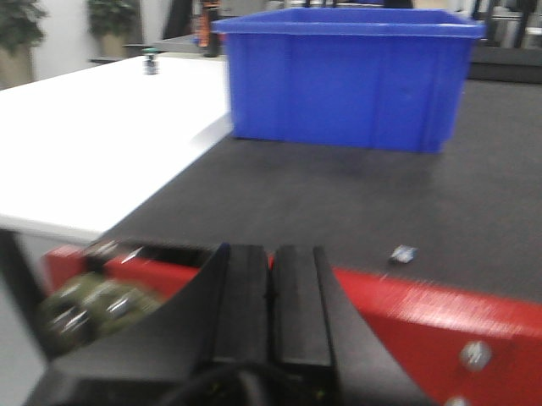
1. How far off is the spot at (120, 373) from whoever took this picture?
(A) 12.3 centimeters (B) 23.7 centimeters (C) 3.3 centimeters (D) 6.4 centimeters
(D)
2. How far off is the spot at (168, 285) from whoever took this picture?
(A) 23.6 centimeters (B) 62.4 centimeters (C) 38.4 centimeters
(C)
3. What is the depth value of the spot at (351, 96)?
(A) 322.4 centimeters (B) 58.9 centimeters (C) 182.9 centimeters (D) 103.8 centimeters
(B)
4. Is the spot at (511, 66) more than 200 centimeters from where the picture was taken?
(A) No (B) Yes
(A)
